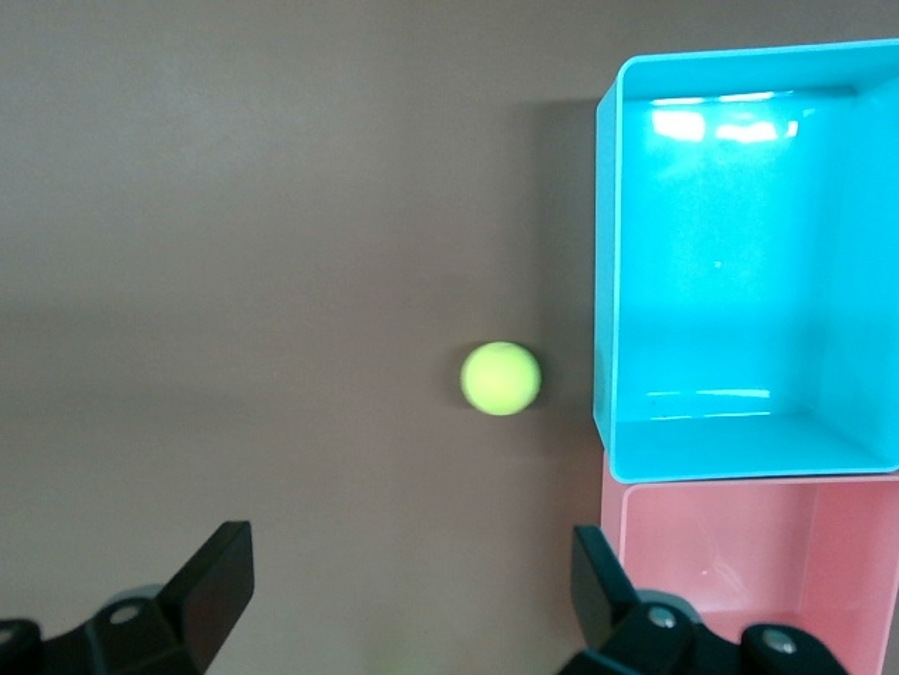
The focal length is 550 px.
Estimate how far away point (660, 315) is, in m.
0.510
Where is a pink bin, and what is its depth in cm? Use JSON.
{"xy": [797, 551], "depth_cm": 55.8}
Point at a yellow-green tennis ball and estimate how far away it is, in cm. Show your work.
Pixel: (500, 373)
Opposite edges: (461, 378), (540, 378)
Apparent size = 540 − 461 = 79 px
True size ≈ 7.1 cm
Distance from the camera = focal length × true size ÷ apparent size = 550 × 7.1 ÷ 79 = 49.4 cm
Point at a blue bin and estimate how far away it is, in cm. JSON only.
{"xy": [747, 168], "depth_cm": 47.6}
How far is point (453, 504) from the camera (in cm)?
56.0
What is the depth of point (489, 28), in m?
0.453
